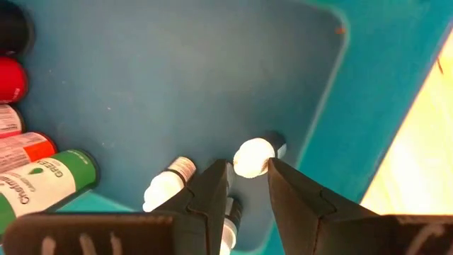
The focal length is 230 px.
Looking at the gripper, you'd find the tray at (211,78) off to the left in this shot.
Looking at the image, the tiny white-capped food coloring bottle at (253,157) is positioned relative to the tray at (211,78) in this vertical direction: down.
